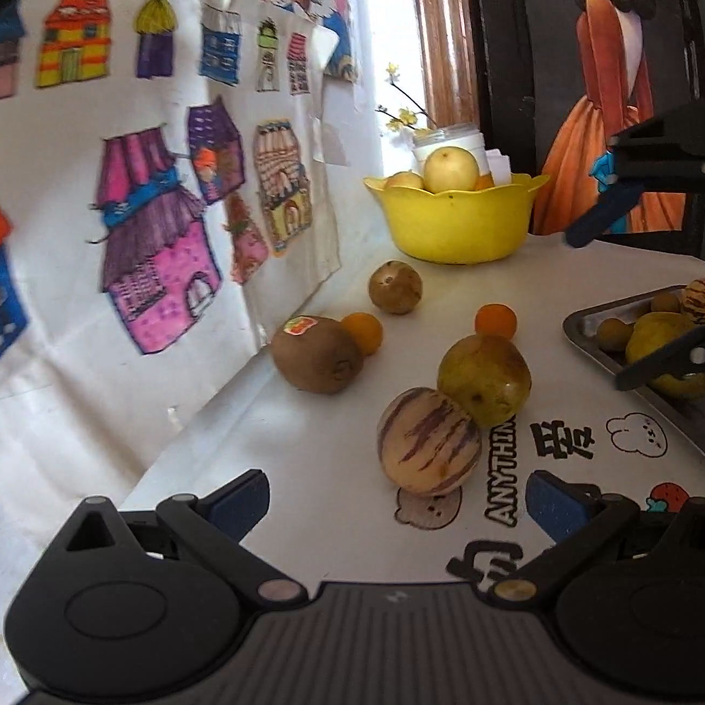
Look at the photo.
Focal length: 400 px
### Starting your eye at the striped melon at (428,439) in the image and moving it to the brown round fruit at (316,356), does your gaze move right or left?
left

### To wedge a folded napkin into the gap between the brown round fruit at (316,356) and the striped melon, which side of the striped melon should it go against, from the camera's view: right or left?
left

